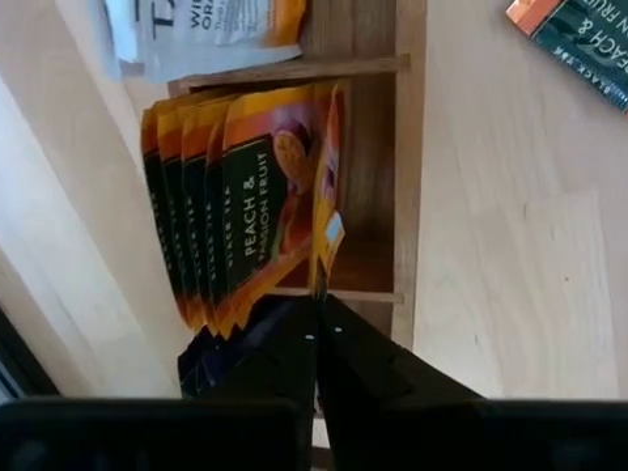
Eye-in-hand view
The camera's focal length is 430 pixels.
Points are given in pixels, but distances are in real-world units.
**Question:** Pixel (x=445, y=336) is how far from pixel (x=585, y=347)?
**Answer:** 5.9 cm

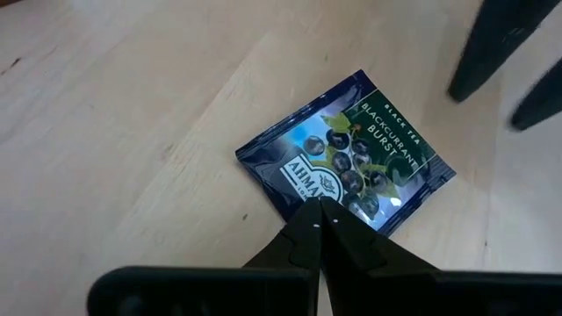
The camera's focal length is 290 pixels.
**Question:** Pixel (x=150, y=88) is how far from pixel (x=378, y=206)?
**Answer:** 9.9 cm

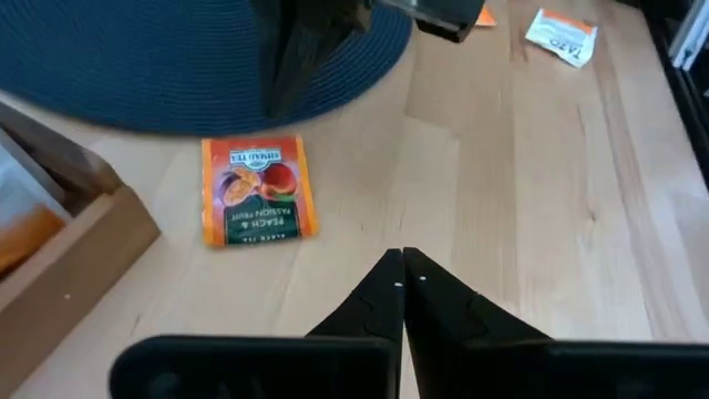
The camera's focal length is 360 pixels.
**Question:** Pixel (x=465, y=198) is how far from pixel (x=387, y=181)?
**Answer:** 5.8 cm

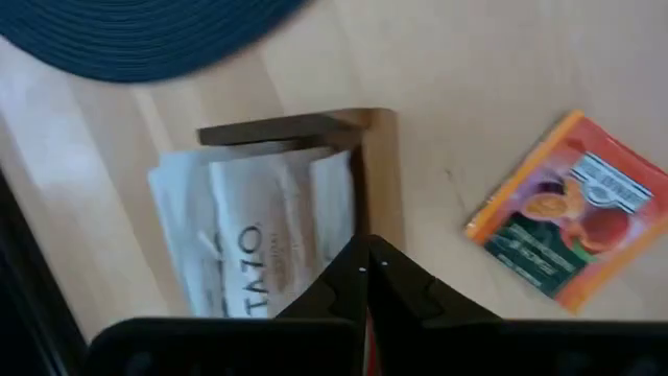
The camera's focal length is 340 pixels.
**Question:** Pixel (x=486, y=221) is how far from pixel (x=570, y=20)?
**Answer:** 9.7 cm

